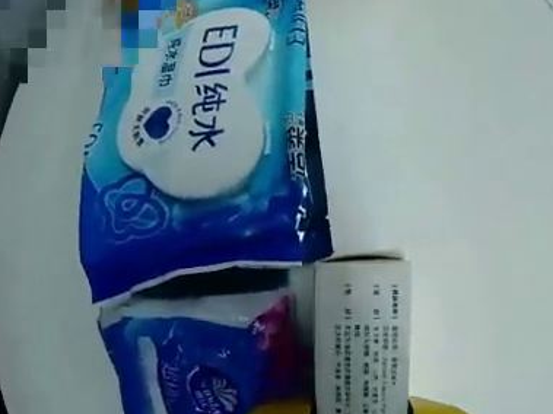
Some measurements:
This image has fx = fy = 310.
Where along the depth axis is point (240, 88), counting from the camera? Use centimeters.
About 13.1 cm.

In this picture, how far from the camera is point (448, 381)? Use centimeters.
About 11.9 cm.

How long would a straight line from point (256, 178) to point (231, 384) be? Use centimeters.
About 7.5 cm.

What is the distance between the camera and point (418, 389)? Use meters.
About 0.121 m.

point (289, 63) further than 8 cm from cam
Yes.

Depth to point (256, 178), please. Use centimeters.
About 12.1 cm.

